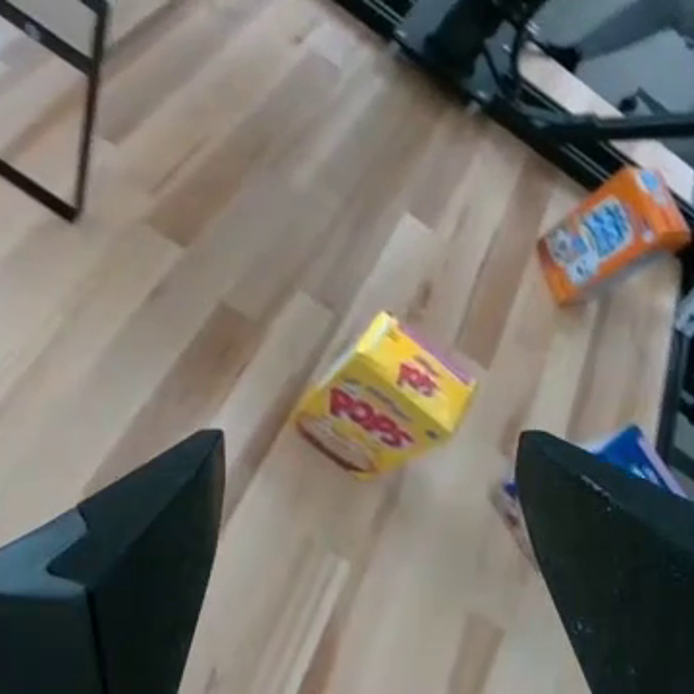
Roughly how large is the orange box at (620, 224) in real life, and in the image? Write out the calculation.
Actual span ≈ 12.9 cm
Opposite edges: (543, 264), (671, 198)
Span in pixels = √((671 − 543)² + (264 − 198)²) = 144 px
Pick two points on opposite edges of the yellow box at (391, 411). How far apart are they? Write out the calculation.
Actual span ≈ 7.7 cm
Opposite edges: (338, 362), (432, 448)
Span in pixels = √((432 − 338)² + (448 − 362)²) = 127 px
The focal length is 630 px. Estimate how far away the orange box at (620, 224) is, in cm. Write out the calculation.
Distance = focal length × actual span / span in pixels = 630 × 12.9 / 144 = 56.4 cm
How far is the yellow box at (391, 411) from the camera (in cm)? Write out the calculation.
Distance = focal length × actual span / span in pixels = 630 × 7.7 / 127 = 38.2 cm
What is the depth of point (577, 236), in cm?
59.0
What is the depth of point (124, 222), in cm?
46.4
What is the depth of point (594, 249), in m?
0.572
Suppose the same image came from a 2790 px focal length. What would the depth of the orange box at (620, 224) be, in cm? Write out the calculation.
Distance = focal length × actual span / span in pixels = 2790 × 12.9 / 144 = 249.9 cm
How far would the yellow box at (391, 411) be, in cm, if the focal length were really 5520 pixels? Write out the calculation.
Distance = focal length × actual span / span in pixels = 5520 × 7.7 / 127 = 334.7 cm
